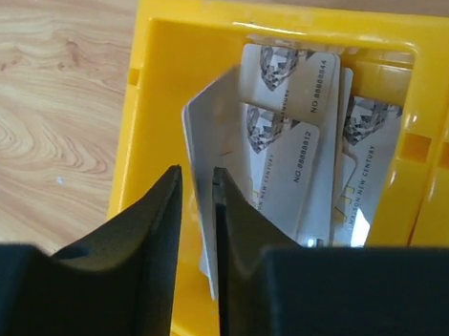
Input: am I lined up on the yellow plastic bin at pixel column 273, row 13 to within 1 inch
Output: No.
Input: Distance of the yellow plastic bin at pixel column 273, row 13 from the lens?
Output: ~5.2 inches.
